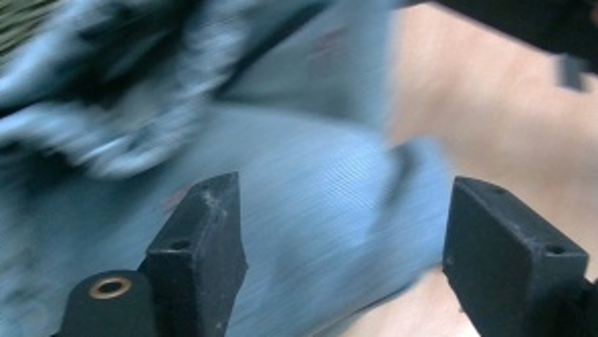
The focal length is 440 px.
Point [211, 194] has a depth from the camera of 96mm.
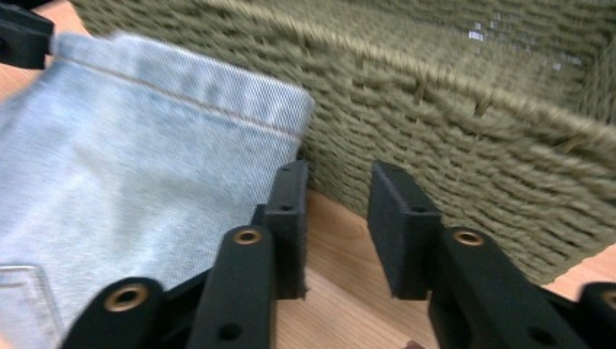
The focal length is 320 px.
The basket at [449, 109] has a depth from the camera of 115mm.
